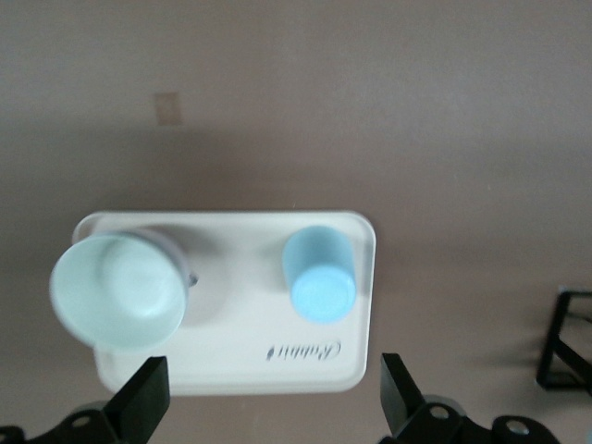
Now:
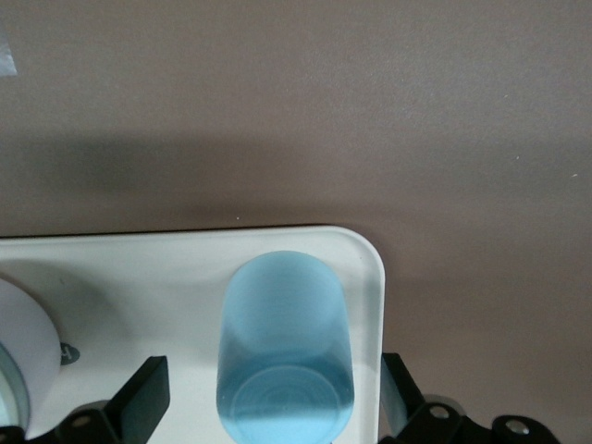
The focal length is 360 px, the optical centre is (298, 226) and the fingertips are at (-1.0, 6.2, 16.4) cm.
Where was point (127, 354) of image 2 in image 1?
[226, 281]
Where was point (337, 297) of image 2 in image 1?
[348, 249]
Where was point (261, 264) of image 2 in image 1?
[306, 231]
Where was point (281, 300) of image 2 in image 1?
[321, 247]
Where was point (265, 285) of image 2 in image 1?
[311, 241]
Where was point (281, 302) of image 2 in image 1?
[321, 249]
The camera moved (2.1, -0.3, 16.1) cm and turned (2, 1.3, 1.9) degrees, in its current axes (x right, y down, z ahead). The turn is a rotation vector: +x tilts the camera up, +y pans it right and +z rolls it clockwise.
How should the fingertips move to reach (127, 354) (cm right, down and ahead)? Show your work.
In image 1: (226, 281)
Lens distortion: small
With the camera's turn undone = (226, 281) rotated by (-2, -1.3, -1.9) degrees = (219, 297)
Disparity in x = 219 - 127 = 92 px
Pixels from centre = 219 - 298 = -79 px
Depth = (focal length × move right - pixels from centre × move ahead) / disparity = (360 × 2.1 - (-79) × 16.1) / 92 = (756 - (-1271.9)) / 92 = 2027.9 / 92 = 22.0 cm
Right of the camera ≈ -10.7 cm
Down from the camera ≈ 8.0 cm
From the fingertips = (right, down, depth) - fingertips = (-10.7, 8.0, 22.0) - (-1.0, 6.2, 16.4) = (-9.7, 1.8, 5.6) cm
Between the fingers? no
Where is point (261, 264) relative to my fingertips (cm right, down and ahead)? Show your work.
In image 1: (306, 231)
Lens distortion: small
With the camera's turn undone = (306, 231) rotated by (-2, -1.3, -1.9) degrees = (298, 243)
Disparity in x = 298 - 261 = 37 px
Pixels from centre = 298 - 298 = 0 px
Depth = (focal length × move right - pixels from centre × move ahead) / disparity = (360 × 2.1 - 0 × 16.1) / 37 = (756 - 0) / 37 = 756 / 37 = 20.4 cm
Right of the camera = (x - centre x) × depth / focal length = (261 - 298) × 20.4 / 360 = -2.1 cm
Down from the camera = (y - centre y) × depth / focal length = (264 - 226) × 20.4 / 360 = 2.2 cm
From the fingertips = (right, down, depth) - fingertips = (-2.1, 2.2, 20.4) - (-1.0, 6.2, 16.4) = (-1.1, -4.0, 4.0) cm
Between the fingers? no
